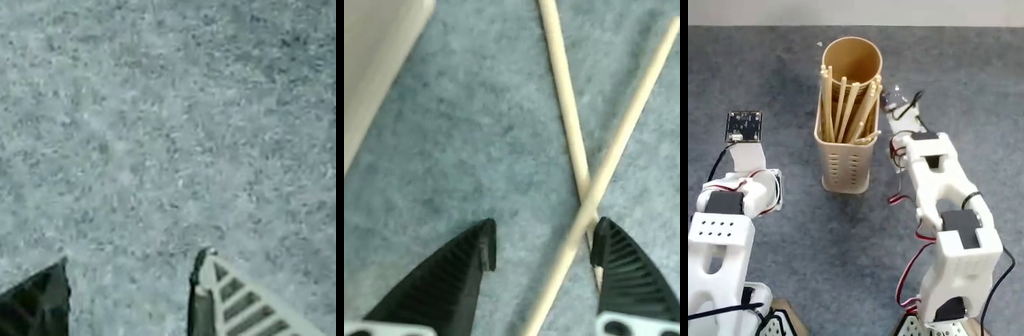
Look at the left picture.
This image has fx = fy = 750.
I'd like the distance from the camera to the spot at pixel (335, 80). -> 0.193 m
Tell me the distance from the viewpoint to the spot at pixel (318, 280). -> 0.187 m
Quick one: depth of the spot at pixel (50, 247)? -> 0.182 m
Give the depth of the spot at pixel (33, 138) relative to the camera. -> 0.185 m
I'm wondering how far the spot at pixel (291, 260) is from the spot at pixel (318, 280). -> 0.008 m
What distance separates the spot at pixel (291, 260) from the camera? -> 0.187 m
